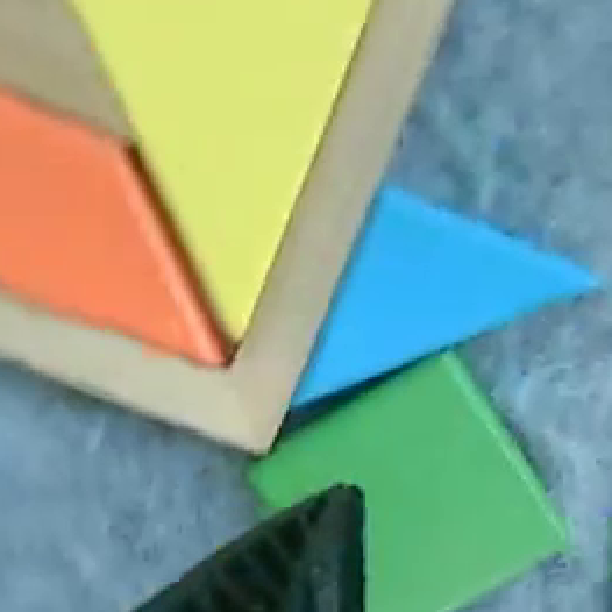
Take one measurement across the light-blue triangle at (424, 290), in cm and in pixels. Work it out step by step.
Actual span ≈ 2.4 cm
Edges: (384, 191), (447, 346)
Apparent span = √((447 − 384)² + (346 − 191)²) = 167 px
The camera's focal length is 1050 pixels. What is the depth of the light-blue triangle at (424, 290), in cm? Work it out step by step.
Distance from the camera = focal length × actual span / apparent span = 1050 × 2.4 / 167 = 15.1 cm
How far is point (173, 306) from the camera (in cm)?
14.6
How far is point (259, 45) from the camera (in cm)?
14.1
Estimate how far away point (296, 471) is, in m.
0.152
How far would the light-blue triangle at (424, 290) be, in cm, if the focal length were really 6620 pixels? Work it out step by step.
Distance from the camera = focal length × actual span / apparent span = 6620 × 2.4 / 167 = 95.1 cm
